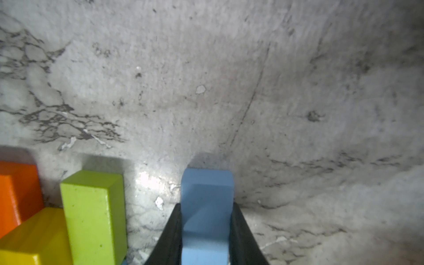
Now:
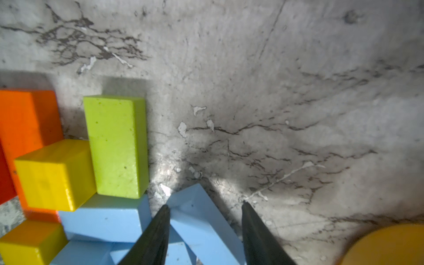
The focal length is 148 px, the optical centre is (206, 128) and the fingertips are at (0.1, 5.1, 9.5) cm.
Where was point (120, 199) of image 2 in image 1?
out of view
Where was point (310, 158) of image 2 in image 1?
[283, 234]
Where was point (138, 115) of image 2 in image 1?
[114, 196]
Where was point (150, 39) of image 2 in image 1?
[127, 125]
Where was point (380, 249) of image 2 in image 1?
out of view
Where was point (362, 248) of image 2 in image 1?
out of view
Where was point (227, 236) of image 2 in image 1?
out of view
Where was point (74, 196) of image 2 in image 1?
out of view
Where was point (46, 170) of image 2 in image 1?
[19, 259]
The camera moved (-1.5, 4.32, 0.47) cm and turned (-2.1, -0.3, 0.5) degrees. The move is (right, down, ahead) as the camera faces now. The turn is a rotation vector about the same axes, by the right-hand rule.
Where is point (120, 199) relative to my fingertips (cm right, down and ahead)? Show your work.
Same point in image 1: out of view, so can't triangulate
Depth ~ 10.5 cm
Right of the camera ~ -6.1 cm
Down from the camera ~ 4.7 cm
Offset = (right, down, depth) - fingertips = (-6.1, 4.7, 10.5) - (0.1, 5.1, 9.5) = (-6.2, -0.4, 1.0) cm
Between the fingers? no
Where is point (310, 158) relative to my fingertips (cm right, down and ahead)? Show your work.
Same point in image 1: (283, 234)
Lens distortion: small, but non-square pixels can throw off triangulation
Depth ~ 9.6 cm
Right of the camera = (x - centre x) * depth / focal length = (310 - 206) * 9.6 / 148 = 6.7 cm
Down from the camera = (y - centre y) * depth / focal length = (158 - 128) * 9.6 / 148 = 1.9 cm
Offset = (right, down, depth) - fingertips = (6.7, 1.9, 9.6) - (0.1, 5.1, 9.5) = (6.6, -3.2, 0.1) cm
Between the fingers? no
